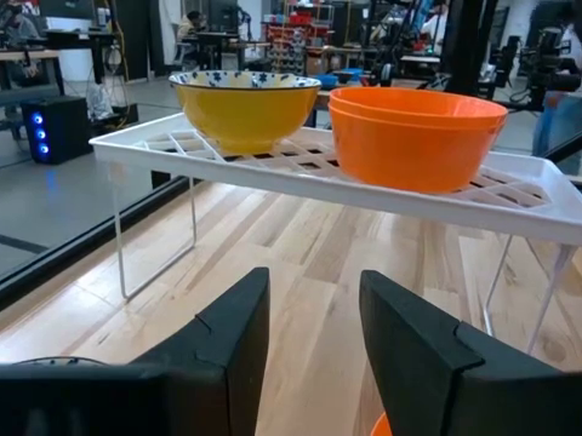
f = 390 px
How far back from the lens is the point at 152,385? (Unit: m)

The point at 152,385 sits about 0.03 m away.

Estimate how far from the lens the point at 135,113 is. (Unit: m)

The camera is 3.69 m from the point at 135,113.

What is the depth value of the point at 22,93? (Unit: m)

Around 3.15 m.

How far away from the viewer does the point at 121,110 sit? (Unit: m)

About 3.65 m from the camera.

